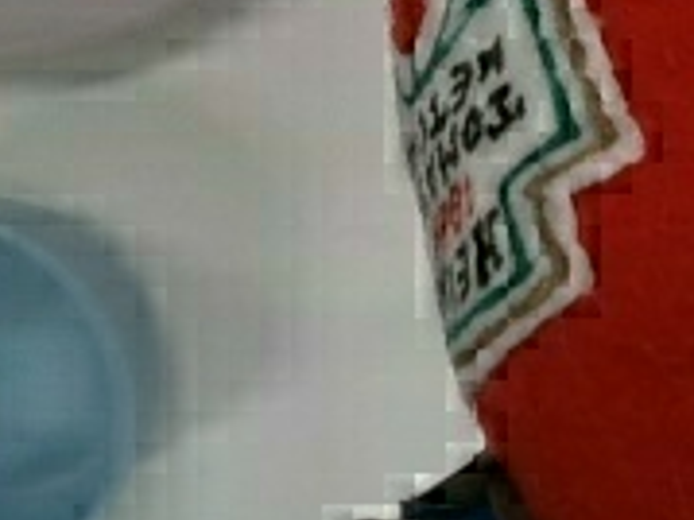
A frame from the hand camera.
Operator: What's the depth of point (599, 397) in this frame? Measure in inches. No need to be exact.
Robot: Estimated at 5 inches.
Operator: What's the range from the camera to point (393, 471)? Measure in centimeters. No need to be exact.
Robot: 32 centimeters from the camera.
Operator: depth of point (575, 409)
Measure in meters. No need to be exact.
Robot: Its depth is about 0.13 meters.
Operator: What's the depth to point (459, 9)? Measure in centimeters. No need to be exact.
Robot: About 14 centimeters from the camera.
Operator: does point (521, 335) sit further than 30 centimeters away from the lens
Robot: no
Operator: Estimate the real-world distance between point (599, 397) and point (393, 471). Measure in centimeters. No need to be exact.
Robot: My estimate is 20 centimeters.
